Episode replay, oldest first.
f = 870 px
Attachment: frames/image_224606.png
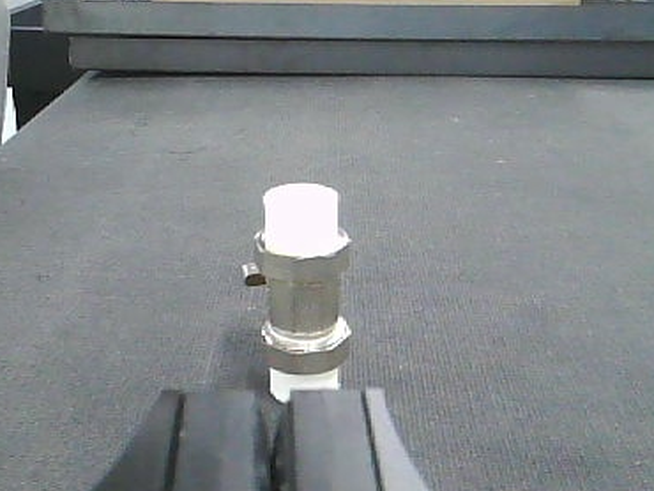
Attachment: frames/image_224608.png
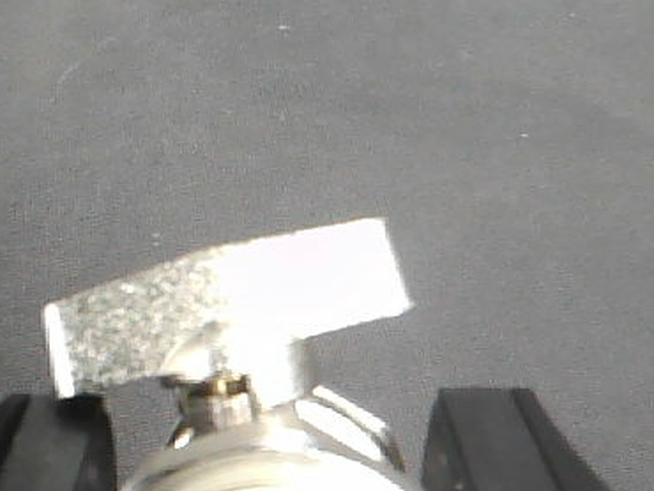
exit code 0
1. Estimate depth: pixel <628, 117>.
53.0cm
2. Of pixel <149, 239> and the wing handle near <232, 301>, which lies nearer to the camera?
the wing handle near <232, 301>
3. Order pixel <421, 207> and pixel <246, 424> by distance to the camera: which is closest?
pixel <246, 424>
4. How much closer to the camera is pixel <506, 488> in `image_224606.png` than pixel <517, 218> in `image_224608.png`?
13.5cm
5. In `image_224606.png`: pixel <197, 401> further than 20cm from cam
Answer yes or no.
no
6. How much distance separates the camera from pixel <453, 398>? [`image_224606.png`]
40.5cm
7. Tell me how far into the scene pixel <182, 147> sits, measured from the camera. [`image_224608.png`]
50.5cm
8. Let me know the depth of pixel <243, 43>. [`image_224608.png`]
55.6cm
